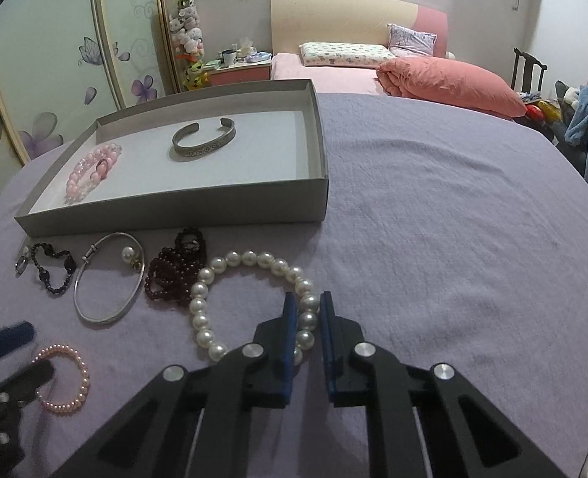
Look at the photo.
How far is the grey tray at (175,208) from me, looking through this camera? Tell me briefly. If something is missing from the image, reply "not visible".
0.148 metres.
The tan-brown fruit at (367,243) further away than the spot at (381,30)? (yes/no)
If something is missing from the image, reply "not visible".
not visible
please estimate depth for the bed at (435,183)
Tell me briefly. If something is missing from the image, reply "not visible".
0.186 metres from the camera.
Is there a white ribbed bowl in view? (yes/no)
No.
How far do you reckon the spot at (184,95) is from the spot at (184,39)? Tell me briefly.
Around 1.828 metres, point to point.
